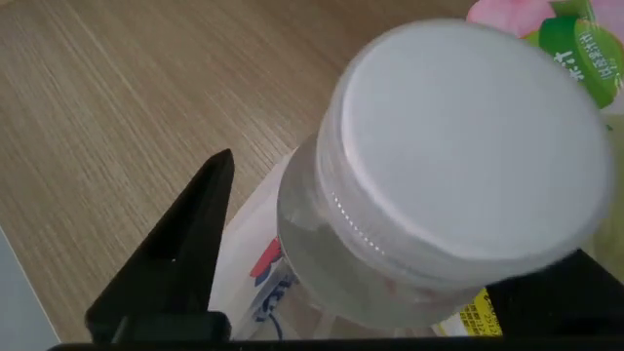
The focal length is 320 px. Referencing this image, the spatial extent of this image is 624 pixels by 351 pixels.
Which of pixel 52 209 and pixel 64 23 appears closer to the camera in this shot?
pixel 52 209

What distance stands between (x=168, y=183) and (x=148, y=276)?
16.9cm

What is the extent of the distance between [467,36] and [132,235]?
0.735ft

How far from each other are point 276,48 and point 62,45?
183mm

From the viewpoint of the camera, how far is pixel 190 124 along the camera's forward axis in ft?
0.801

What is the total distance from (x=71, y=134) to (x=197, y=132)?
0.315 ft

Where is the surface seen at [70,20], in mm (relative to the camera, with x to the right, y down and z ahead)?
(-214, -135, 279)

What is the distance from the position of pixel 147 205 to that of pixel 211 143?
6.2cm

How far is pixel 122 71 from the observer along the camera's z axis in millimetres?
260

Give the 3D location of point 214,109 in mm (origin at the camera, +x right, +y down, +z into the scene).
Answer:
(-76, -50, 249)

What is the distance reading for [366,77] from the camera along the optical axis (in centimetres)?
6.3

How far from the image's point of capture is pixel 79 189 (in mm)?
224

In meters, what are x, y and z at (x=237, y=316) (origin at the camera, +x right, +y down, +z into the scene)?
(-0.045, 0.086, 0.190)

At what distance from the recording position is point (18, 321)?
0.636ft

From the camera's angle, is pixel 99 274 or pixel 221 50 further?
pixel 221 50

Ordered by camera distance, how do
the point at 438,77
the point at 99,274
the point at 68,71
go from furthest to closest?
the point at 68,71 > the point at 99,274 > the point at 438,77

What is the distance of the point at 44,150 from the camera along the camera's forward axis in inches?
9.24

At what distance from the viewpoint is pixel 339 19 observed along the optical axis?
0.927ft

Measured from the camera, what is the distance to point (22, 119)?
0.799ft

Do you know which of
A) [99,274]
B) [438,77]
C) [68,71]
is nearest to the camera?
[438,77]

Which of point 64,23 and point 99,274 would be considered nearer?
point 99,274

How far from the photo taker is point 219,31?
276mm

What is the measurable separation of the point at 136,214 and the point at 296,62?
6.63 inches
